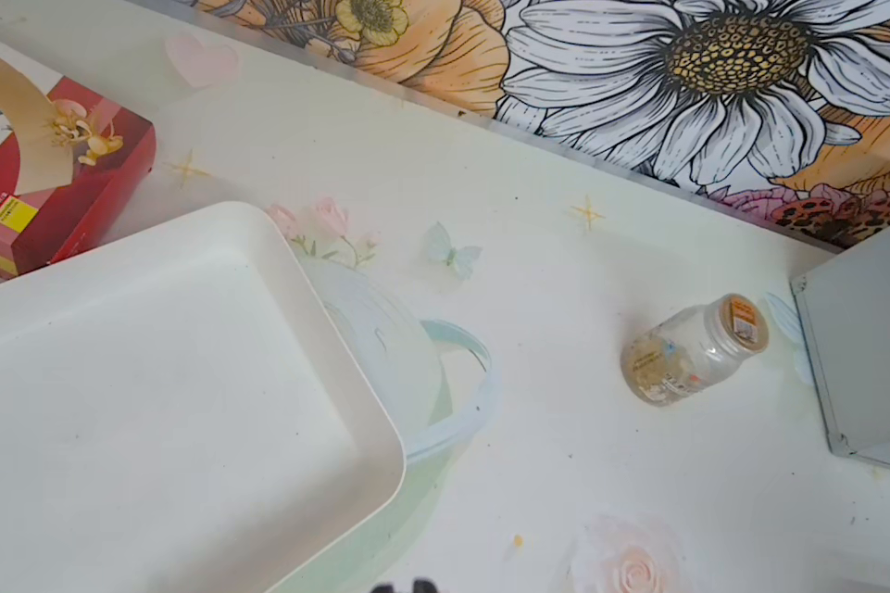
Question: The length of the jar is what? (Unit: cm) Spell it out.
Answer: ten centimetres

